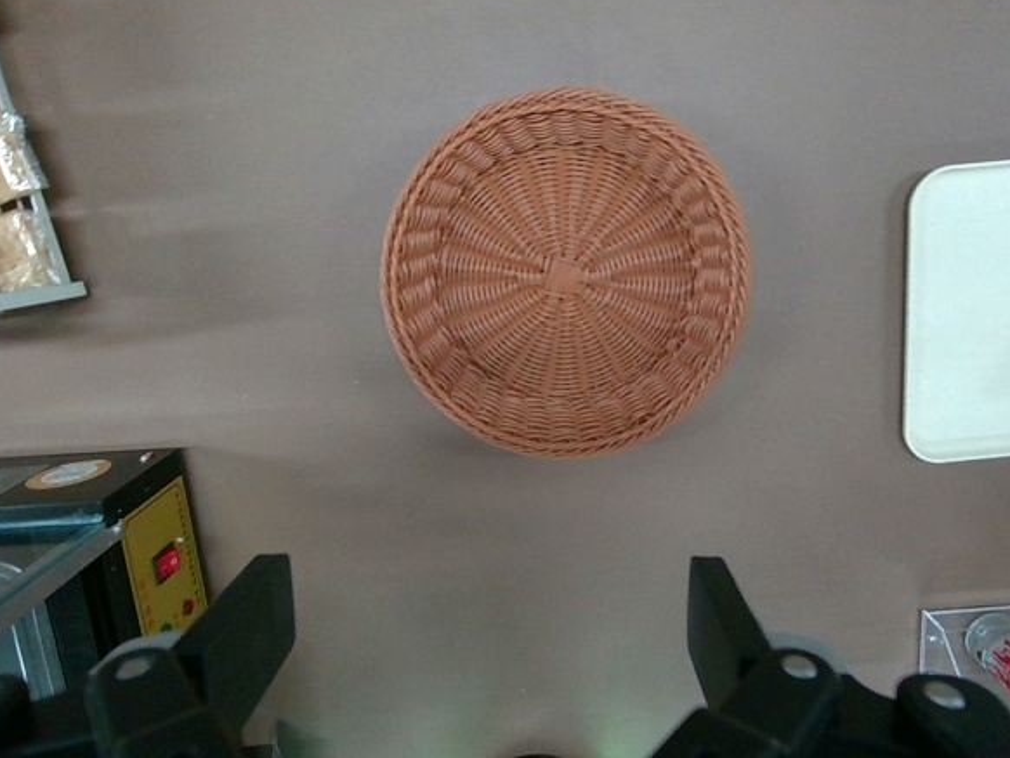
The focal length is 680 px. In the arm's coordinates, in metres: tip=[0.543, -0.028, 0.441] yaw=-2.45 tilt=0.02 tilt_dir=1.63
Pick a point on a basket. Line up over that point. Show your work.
Basket: at (564, 269)
Where the gripper would land: (536, 320)
Gap right in the image ≈ 0.025 m
Gap up in the image ≈ 0.044 m
Image right, in the arm's axes = (cos(yaw), sin(yaw)) = (cos(-2.45), sin(-2.45)) = (-0.770, -0.638)
Image up, in the arm's axes = (-sin(yaw), cos(yaw)) = (0.638, -0.770)
Move = gap right × image right + gap up × image up = 0.025 × (-0.770, -0.638) + 0.044 × (0.638, -0.770) = (0.009, -0.050) m
New position = tip + move = (0.543, -0.028) + (0.009, -0.050) = (0.552, -0.078) m
Length of the move = √(0.009² + (-0.050)²) = 0.051 m
Lined up to begin with (within 0.02 m)? 0.051 ≥ 0.02, so no
